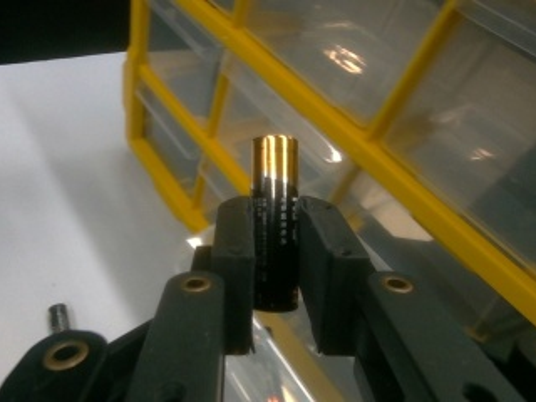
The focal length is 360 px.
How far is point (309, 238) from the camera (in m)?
0.092
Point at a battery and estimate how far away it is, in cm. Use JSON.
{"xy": [273, 170], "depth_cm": 10.7}
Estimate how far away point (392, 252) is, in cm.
20.3
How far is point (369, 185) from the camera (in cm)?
19.8
